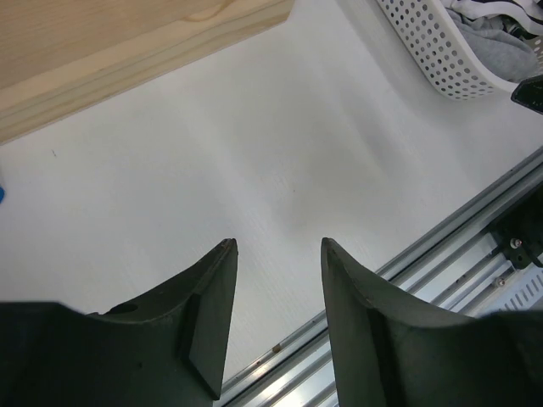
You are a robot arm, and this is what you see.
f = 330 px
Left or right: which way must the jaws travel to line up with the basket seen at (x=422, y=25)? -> right
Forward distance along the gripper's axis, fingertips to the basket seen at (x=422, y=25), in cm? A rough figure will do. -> 31cm forward.
